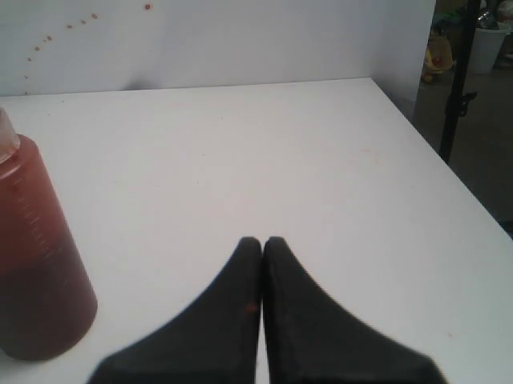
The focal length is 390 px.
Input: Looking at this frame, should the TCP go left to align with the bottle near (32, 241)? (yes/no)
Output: yes
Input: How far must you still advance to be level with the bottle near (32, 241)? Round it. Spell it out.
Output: four inches
